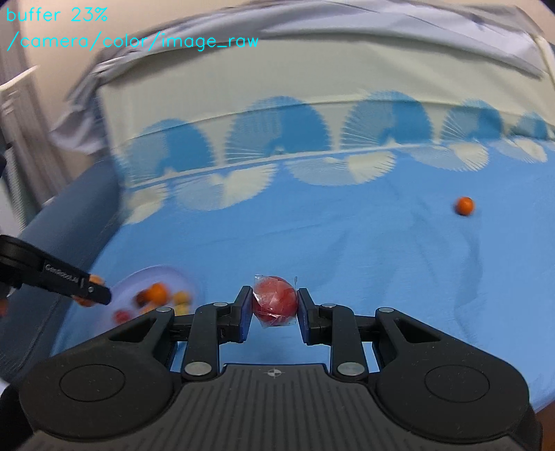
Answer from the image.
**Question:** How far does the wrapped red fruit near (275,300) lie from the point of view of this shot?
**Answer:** 0.129 m from the camera.

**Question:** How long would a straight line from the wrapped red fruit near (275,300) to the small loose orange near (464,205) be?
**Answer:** approx 0.424 m

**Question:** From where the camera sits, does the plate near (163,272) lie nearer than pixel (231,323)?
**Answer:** no

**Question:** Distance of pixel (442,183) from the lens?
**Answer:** 0.466 m, roughly.

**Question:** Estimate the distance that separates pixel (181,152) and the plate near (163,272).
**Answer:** Best guess: 0.372 m.

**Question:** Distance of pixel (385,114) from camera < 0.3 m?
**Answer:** no

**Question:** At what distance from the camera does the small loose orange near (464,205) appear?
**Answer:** Roughly 0.374 m.

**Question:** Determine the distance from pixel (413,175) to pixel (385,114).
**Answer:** Close to 0.196 m.

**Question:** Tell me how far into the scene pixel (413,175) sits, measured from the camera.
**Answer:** Around 0.511 m.

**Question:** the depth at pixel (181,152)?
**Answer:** Approximately 0.646 m.

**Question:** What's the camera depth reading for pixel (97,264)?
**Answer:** Close to 0.490 m.

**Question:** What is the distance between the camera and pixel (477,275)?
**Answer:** 0.282 m from the camera.

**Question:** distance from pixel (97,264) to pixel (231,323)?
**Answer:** ~0.558 m

